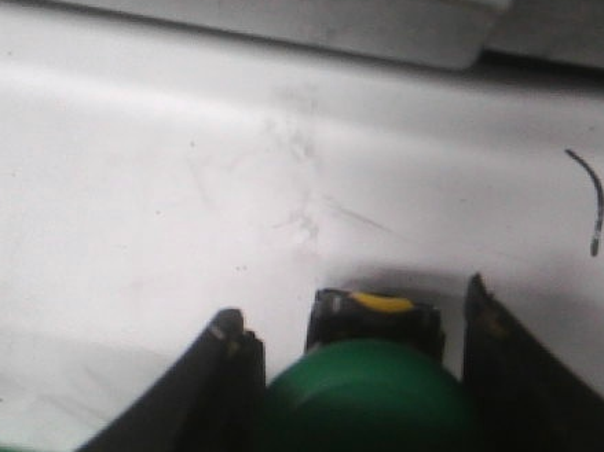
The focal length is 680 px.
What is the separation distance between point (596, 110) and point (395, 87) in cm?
5.3

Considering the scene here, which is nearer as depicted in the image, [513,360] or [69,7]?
[513,360]

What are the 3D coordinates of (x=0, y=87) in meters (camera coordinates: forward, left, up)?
(0.188, 0.081, 0.038)

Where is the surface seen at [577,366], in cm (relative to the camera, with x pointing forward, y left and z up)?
(17.3, -7.0, -3.6)

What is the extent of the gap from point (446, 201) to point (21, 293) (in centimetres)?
11.4

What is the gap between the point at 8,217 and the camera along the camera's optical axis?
188 mm

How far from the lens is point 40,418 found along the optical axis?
0.184 metres

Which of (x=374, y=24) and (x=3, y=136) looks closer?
(x=374, y=24)

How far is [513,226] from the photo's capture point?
174 millimetres

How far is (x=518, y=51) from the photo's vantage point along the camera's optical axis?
11.8 centimetres

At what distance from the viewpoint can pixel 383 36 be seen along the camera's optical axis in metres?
0.114

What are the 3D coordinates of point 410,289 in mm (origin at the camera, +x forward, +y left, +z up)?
(178, -28, -17)

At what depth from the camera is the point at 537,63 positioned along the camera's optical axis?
0.567 ft

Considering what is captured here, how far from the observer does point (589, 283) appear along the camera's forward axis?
172mm

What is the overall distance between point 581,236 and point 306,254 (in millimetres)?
72

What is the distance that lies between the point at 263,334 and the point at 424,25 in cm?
10.4

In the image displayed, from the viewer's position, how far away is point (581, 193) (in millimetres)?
172

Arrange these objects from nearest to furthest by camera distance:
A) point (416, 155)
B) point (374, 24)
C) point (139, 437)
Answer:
point (139, 437), point (374, 24), point (416, 155)

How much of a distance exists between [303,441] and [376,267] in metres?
0.085

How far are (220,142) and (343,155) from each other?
3.3 centimetres

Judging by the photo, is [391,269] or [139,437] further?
[391,269]

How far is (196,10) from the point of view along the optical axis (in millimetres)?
120

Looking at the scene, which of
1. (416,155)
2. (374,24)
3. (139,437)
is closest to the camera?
(139,437)
